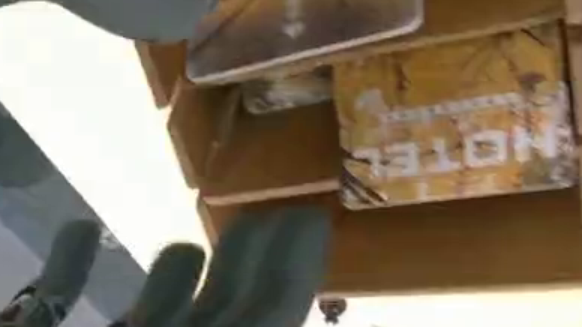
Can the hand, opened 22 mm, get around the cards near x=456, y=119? No.
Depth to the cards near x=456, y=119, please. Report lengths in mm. Maybe 156 mm.
